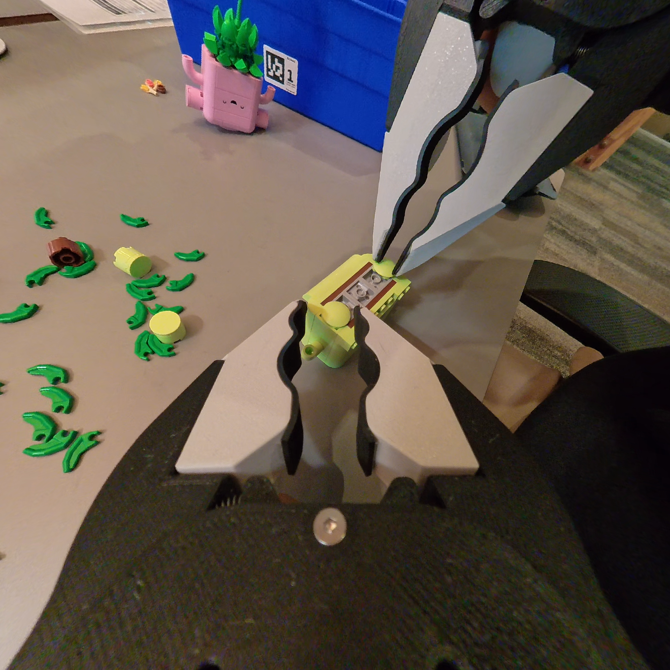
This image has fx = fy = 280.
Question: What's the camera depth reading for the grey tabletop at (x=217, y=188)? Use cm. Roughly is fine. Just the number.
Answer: 24

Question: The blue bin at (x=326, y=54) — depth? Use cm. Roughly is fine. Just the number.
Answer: 27

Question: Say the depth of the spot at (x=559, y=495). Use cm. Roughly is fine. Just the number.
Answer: 14

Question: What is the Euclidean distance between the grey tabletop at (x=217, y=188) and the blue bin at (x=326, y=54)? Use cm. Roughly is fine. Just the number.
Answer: 17

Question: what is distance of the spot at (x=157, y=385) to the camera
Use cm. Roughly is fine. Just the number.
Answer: 16

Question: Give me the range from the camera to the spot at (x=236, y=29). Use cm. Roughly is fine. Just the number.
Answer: 22

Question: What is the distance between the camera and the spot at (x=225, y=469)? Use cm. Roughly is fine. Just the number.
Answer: 6

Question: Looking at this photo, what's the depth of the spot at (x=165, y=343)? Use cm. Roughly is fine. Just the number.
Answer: 17

